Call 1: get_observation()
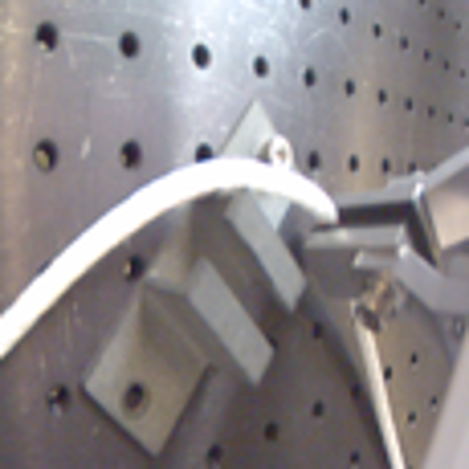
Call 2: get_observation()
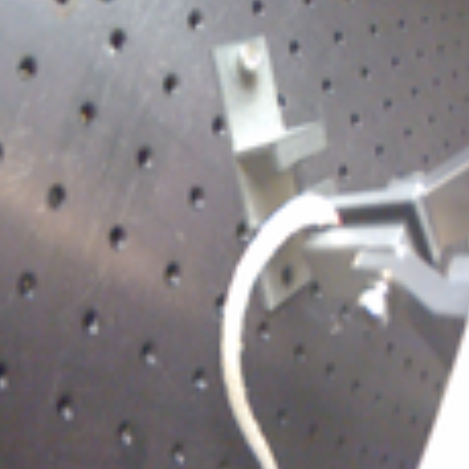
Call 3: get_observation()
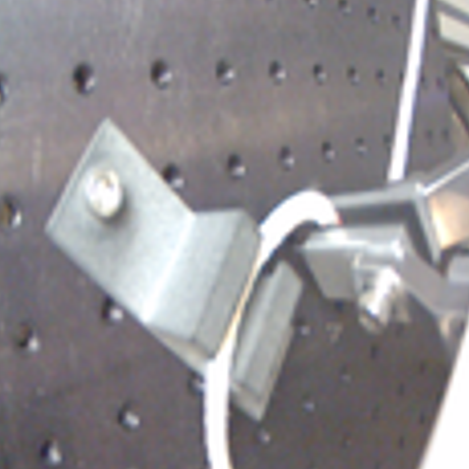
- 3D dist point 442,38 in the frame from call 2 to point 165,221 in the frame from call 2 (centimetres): 24.3
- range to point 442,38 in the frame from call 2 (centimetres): 28.0
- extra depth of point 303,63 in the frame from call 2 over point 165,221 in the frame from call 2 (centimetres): 4.0
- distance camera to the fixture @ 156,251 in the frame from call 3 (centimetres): 11.7
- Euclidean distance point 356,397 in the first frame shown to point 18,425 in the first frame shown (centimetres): 13.5
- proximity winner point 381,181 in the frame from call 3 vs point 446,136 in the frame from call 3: point 381,181 in the frame from call 3
